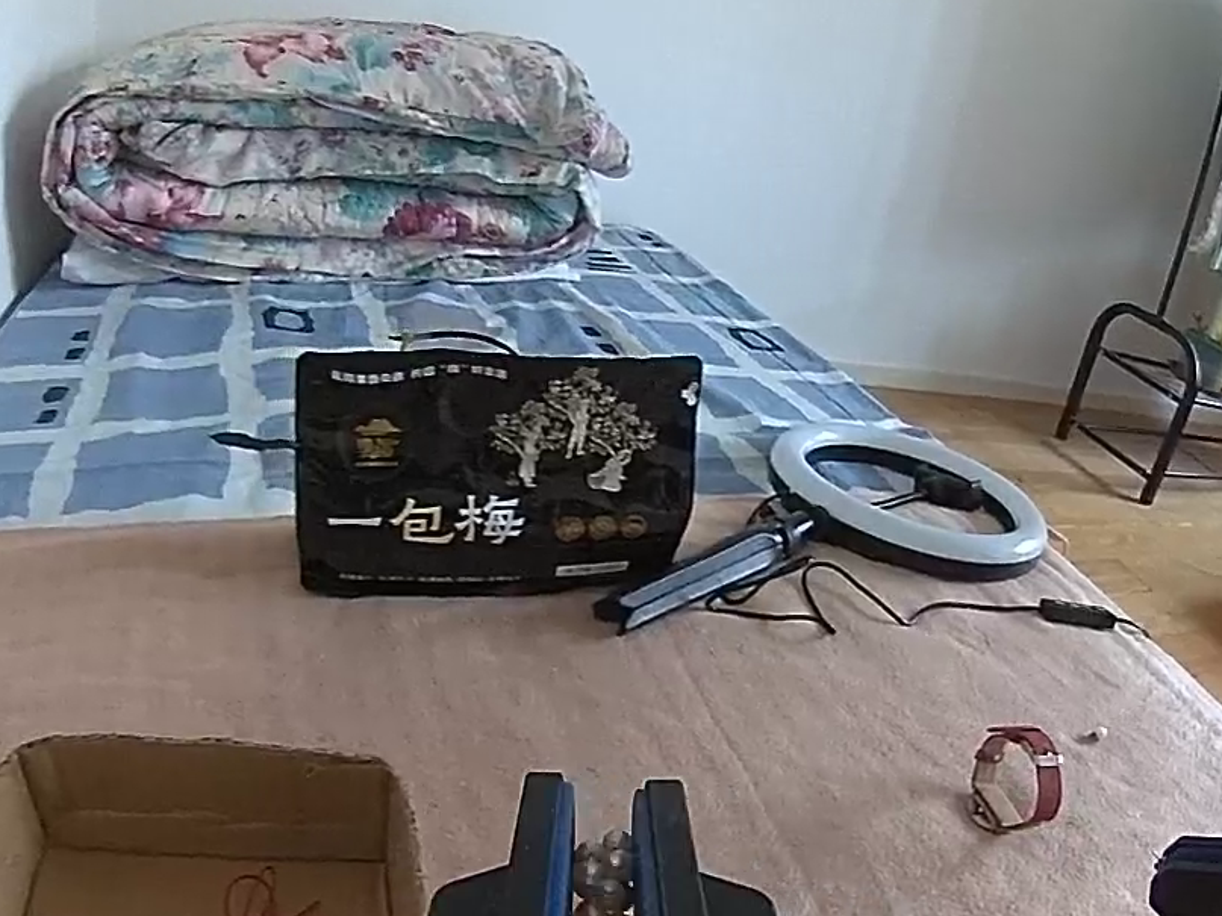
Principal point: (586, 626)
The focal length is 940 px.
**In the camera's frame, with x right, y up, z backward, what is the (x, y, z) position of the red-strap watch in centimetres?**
(21.4, -12.9, -46.3)

